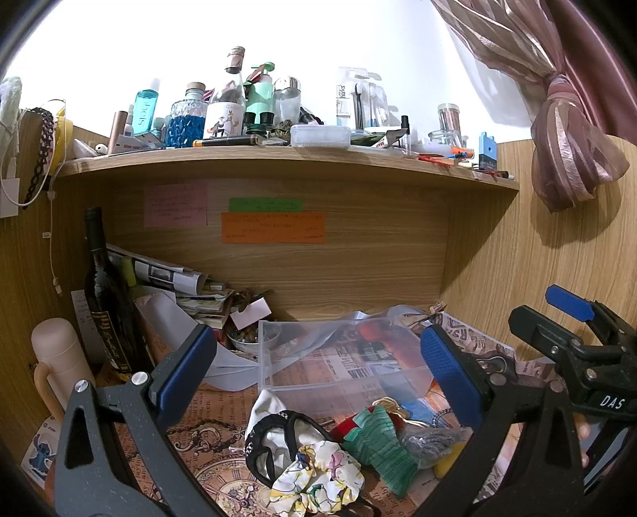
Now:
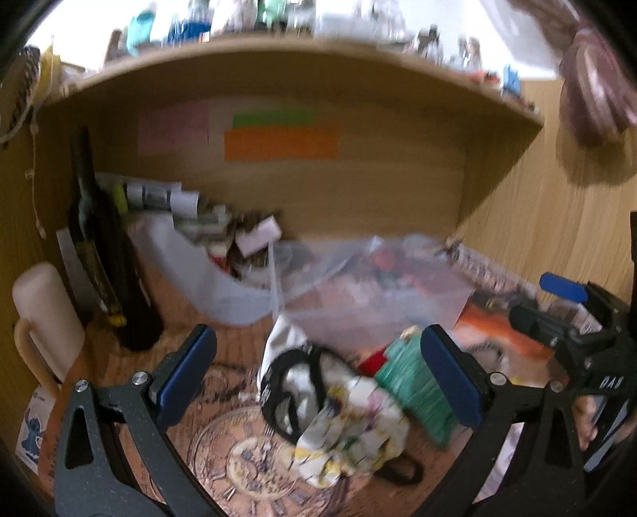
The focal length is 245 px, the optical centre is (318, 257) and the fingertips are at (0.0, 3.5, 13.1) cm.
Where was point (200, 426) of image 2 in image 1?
[196, 469]
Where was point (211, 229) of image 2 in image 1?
[209, 305]
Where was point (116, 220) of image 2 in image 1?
[126, 294]
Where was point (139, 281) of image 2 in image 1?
[146, 347]
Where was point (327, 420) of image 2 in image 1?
[297, 470]
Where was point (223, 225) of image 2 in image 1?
[220, 301]
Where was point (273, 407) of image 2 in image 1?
[255, 458]
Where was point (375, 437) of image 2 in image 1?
[334, 486]
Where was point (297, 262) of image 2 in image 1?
[286, 336]
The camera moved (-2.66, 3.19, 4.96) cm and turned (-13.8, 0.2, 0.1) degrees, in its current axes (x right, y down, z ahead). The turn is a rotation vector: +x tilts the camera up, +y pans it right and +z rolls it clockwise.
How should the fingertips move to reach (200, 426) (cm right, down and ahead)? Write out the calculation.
Same point in image 1: (196, 469)
Lens distortion: too large to triangulate
Depth ≈ 16.5 cm
Right of the camera ≈ -10.9 cm
Down from the camera ≈ 15.6 cm
From the fingertips = (right, down, depth) - fingertips = (-10.9, 15.6, 16.5) - (0.0, 3.5, 13.1) = (-10.9, 12.1, 3.4) cm
Between the fingers? no
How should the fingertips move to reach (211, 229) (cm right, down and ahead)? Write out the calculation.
Same point in image 1: (209, 305)
Lens distortion: too large to triangulate
Depth ≈ 32.2 cm
Right of the camera ≈ -15.2 cm
Down from the camera ≈ -3.9 cm
From the fingertips = (right, down, depth) - fingertips = (-15.2, -3.9, 32.2) - (0.0, 3.5, 13.1) = (-15.2, -7.4, 19.1) cm
Between the fingers? no
